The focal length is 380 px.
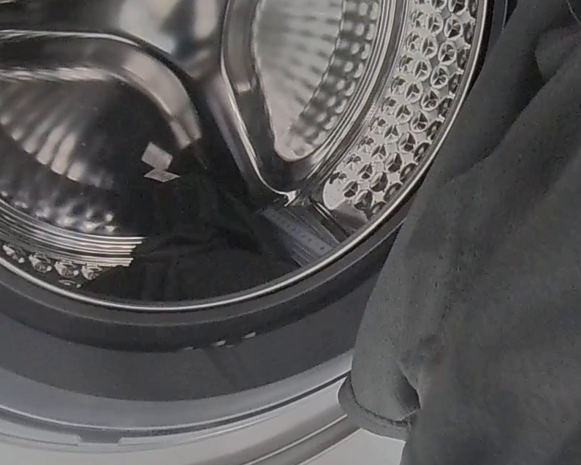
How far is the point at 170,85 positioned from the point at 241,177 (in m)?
0.136

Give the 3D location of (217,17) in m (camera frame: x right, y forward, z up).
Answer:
(-0.075, 0.341, 0.193)

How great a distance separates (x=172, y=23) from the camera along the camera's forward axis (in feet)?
1.086

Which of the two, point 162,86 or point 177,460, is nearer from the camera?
point 177,460

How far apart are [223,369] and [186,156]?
0.948 feet

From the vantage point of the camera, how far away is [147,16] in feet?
1.052

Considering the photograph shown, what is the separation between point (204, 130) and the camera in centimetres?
41.2

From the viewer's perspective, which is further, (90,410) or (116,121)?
(116,121)

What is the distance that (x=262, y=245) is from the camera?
1.279 feet

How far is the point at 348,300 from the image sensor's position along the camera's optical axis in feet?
0.813

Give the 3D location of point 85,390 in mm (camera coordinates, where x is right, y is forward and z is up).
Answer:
(-86, 144, -58)

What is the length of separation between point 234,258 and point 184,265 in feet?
0.154

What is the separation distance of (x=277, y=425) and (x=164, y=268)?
0.191m

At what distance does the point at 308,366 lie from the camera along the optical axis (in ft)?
0.672

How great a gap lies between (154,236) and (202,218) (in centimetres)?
5.3

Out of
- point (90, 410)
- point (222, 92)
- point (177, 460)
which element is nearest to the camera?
point (90, 410)

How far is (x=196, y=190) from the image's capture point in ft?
1.330

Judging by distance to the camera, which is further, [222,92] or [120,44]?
[222,92]

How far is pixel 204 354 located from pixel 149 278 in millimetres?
145

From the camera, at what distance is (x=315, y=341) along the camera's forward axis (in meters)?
0.222

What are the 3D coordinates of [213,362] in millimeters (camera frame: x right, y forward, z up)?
(-44, 205, -68)

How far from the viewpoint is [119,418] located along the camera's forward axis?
15.0cm

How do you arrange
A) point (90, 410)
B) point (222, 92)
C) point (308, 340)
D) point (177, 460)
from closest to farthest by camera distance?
point (90, 410)
point (177, 460)
point (308, 340)
point (222, 92)
